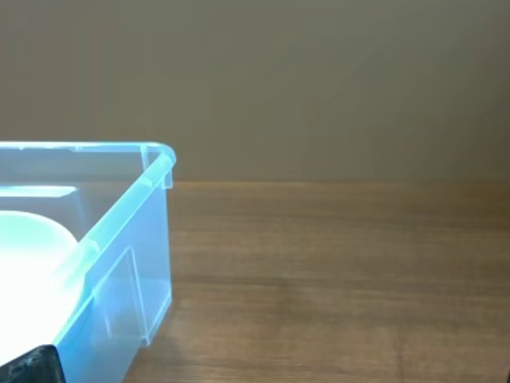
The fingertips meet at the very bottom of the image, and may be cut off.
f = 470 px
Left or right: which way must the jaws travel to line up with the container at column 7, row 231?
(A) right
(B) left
(B) left
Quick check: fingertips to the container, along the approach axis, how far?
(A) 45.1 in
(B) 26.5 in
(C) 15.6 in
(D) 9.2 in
(D) 9.2 in
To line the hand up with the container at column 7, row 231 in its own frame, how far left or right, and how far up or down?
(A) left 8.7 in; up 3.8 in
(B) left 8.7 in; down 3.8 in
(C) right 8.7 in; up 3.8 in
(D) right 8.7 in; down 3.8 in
(B) left 8.7 in; down 3.8 in
